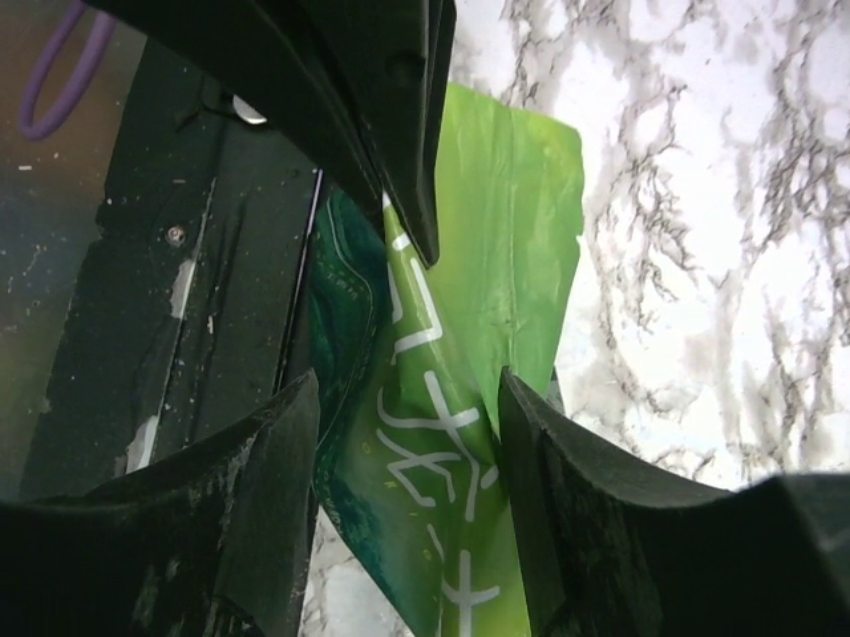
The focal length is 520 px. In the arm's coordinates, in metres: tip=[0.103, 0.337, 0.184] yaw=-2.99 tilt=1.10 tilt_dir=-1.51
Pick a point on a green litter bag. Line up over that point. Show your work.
Green litter bag: pixel (415, 344)
Spot straight below the gripper: (407, 390)
Error right in the image ≈ 0.000 m
Error up in the image ≈ 0.010 m
Image right, in the arm's axes = (cos(yaw), sin(yaw)) = (cos(-2.99), sin(-2.99)) = (-0.989, -0.151)
Image up, in the arm's axes = (-sin(yaw), cos(yaw)) = (0.151, -0.989)
Move = error right · image right + error up · image up = 0.000 · (-0.989, -0.151) + 0.010 · (0.151, -0.989) = (0.002, -0.010) m
New position = tip + move = (0.103, 0.337) + (0.002, -0.010) = (0.105, 0.327) m
Length of the move = √(0.002² + (-0.010)²) = 0.010 m
Lined up already (within 0.02 m)? 0.010 < 0.02, so yes
